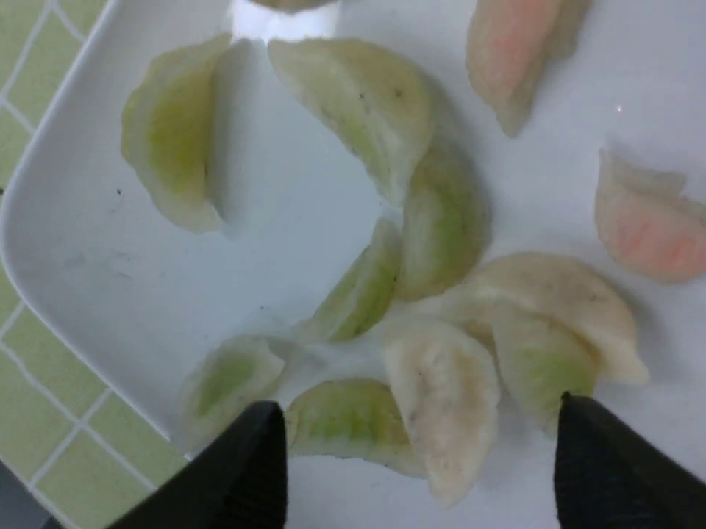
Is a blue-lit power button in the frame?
No
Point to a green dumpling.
x=345, y=419
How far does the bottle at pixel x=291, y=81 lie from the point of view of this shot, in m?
This image doesn't seem to have a bottle in it.
